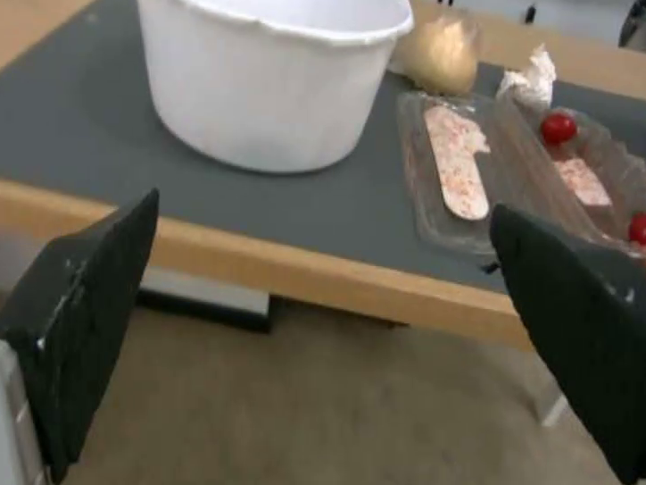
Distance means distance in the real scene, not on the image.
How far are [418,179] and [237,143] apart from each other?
0.152 metres

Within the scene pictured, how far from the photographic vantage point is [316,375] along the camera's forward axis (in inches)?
47.04

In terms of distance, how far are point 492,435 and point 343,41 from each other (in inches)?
44.77

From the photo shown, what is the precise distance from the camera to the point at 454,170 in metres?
0.374

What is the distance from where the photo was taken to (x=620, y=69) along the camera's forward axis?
756mm

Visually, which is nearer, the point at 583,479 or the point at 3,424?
the point at 3,424

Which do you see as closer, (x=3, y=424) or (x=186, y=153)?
(x=3, y=424)

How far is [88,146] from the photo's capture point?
0.980 ft

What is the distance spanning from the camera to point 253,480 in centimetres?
98.1

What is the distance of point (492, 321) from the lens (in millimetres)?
287

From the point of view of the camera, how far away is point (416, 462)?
109.5 cm

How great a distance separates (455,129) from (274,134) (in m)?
0.200

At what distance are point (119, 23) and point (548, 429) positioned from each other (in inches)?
50.83

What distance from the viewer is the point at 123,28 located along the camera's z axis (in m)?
0.444

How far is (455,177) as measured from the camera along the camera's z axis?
36.9 centimetres

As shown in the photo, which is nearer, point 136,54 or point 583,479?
point 136,54

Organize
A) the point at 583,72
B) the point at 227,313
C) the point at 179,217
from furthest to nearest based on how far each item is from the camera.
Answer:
the point at 227,313, the point at 583,72, the point at 179,217

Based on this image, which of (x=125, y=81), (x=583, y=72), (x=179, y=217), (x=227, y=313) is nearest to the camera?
(x=179, y=217)

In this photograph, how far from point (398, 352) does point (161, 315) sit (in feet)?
2.294

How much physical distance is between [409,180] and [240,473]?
0.802 m

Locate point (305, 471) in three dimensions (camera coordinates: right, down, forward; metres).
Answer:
(-0.042, 0.396, 1.020)

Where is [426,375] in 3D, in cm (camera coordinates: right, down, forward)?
(29.1, 28.4, 127.8)

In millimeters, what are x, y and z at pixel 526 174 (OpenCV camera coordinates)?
(180, -46, 398)
